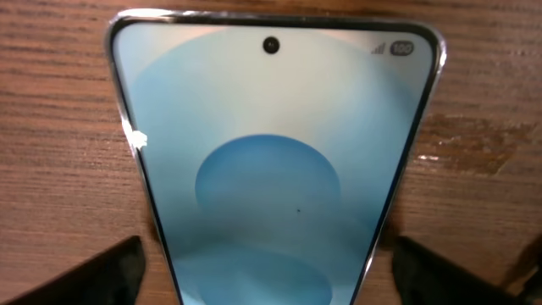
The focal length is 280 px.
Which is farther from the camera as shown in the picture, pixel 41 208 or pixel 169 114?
pixel 41 208

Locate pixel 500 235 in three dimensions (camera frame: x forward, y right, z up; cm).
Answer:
(9.7, 8.1, -2.9)

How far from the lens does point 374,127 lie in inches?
2.88

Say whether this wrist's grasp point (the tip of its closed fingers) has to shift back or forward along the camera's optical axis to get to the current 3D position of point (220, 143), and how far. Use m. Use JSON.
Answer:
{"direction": "back", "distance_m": 0.019}

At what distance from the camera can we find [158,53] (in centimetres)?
6.6

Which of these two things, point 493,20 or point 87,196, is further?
point 87,196

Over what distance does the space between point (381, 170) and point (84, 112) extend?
87mm

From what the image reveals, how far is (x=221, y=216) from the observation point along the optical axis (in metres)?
0.090

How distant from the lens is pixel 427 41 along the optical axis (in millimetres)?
63

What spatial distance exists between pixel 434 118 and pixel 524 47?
24 millimetres

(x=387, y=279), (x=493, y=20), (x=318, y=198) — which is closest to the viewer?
(x=493, y=20)

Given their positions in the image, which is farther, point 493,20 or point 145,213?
point 145,213

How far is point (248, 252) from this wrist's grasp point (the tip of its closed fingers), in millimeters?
8

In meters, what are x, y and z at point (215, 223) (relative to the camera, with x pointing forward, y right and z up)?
(0.092, -0.019, -0.023)

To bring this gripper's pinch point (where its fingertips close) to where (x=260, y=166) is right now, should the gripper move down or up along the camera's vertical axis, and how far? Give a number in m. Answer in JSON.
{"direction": "up", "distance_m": 0.030}

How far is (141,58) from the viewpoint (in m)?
0.067

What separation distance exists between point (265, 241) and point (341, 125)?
0.049m

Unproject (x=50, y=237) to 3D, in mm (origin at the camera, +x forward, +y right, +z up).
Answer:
(105, -86, -33)

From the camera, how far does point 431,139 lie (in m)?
0.077

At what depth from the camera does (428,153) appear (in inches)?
3.14

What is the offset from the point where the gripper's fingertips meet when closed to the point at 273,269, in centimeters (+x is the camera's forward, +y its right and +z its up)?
(0.8, 0.2, -1.0)

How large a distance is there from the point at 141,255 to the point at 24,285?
3.07 inches

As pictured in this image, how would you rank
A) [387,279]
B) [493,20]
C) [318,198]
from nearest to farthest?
1. [493,20]
2. [318,198]
3. [387,279]

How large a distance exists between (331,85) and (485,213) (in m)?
0.072

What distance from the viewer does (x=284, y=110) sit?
2.78 inches

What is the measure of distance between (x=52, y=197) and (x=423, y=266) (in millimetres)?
120

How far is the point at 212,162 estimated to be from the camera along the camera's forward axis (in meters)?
0.080
